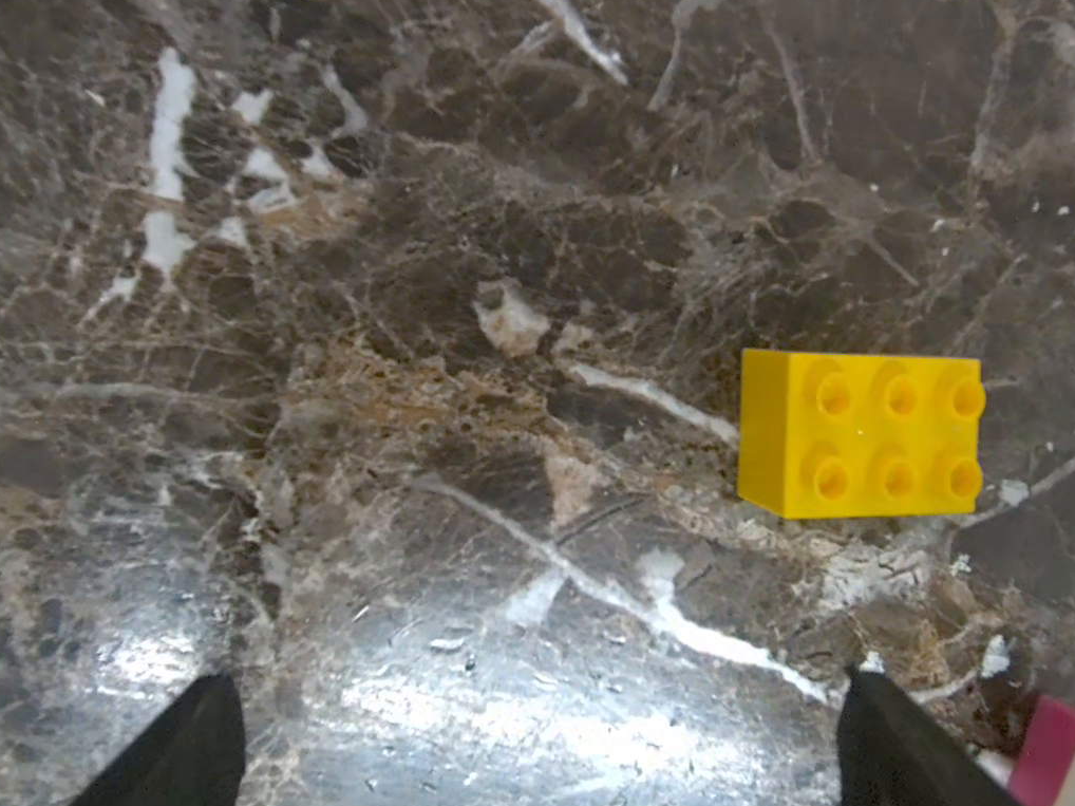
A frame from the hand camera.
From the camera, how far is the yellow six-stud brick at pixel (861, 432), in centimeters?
~15 centimeters
